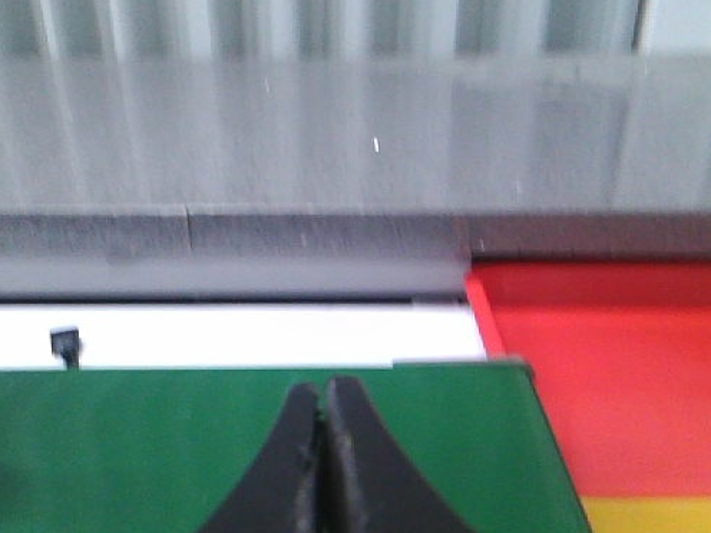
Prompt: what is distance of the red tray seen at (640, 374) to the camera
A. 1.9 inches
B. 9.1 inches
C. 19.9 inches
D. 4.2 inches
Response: C

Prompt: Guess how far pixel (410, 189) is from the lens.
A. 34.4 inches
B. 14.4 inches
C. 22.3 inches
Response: C

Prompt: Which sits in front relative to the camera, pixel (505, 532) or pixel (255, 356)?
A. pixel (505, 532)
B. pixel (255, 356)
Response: A

